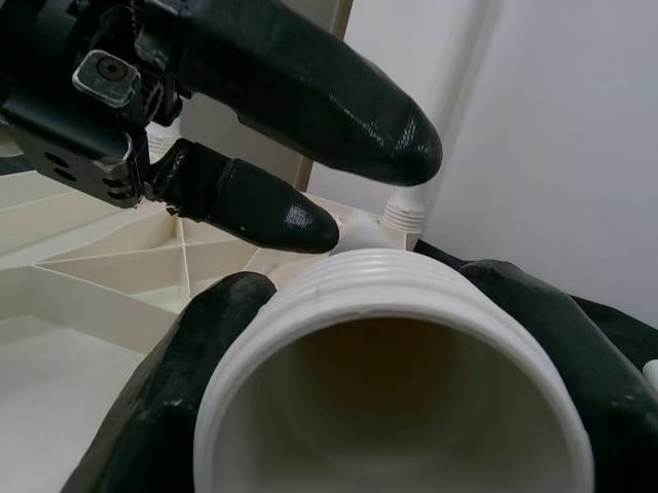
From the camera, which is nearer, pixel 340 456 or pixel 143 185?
pixel 340 456

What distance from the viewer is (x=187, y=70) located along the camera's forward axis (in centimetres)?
7.7

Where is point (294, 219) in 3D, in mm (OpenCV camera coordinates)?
(-11, -7, 139)

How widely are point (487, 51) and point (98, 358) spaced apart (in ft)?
1.589

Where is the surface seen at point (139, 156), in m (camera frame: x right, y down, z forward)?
(-0.044, -0.019, 0.097)

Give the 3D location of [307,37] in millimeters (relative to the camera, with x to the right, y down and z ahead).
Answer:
(-4, -36, 73)

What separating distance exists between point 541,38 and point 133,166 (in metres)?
0.487

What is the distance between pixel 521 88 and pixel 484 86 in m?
0.041

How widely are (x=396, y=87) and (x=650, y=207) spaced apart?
449 millimetres

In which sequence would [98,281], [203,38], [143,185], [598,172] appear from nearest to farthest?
[203,38] → [143,185] → [98,281] → [598,172]

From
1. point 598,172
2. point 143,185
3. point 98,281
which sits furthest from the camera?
point 598,172

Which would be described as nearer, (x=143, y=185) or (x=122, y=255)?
(x=143, y=185)

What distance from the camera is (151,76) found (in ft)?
0.288

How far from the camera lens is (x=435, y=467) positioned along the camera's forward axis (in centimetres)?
7.2

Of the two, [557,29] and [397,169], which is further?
[557,29]

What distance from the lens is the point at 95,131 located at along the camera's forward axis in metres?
0.086

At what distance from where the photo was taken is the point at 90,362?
0.716 ft

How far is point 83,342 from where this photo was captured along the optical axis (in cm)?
23.1

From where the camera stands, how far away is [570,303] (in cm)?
6.6

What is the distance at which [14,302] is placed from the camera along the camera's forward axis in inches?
9.28

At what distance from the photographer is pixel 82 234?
33.0cm

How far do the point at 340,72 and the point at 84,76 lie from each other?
50 mm

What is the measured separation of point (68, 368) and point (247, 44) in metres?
0.206
